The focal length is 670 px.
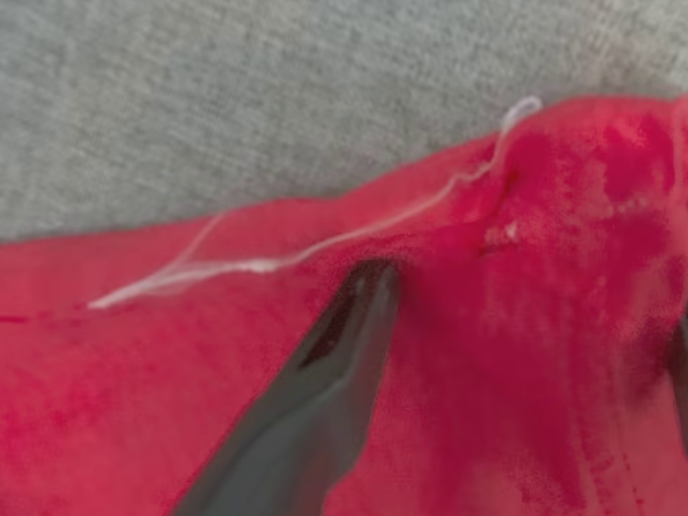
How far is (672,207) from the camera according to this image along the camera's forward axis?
3.17 inches

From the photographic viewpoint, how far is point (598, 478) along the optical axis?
9.9 cm

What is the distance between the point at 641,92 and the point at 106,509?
0.353ft

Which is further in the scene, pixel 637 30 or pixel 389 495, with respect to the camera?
pixel 389 495

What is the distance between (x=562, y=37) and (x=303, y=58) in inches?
1.36

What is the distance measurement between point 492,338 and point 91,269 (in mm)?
60

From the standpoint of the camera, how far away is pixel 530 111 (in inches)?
3.36

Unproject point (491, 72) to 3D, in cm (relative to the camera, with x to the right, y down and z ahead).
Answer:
(1.9, -2.5, 8.5)

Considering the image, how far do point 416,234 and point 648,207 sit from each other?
0.03m

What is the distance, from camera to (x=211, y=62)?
0.09 metres

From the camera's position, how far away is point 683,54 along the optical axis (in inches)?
3.10

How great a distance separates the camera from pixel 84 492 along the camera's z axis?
0.12m

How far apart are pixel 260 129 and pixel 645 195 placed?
53 millimetres

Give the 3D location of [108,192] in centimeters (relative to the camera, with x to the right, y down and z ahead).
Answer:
(-3.3, -1.0, 10.4)

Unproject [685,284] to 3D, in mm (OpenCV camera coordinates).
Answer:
(46, 4, 83)

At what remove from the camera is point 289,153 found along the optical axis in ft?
0.32

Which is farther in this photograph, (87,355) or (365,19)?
(87,355)

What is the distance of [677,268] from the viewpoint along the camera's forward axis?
3.23 inches

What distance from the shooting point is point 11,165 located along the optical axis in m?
0.11

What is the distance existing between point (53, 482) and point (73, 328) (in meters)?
0.03
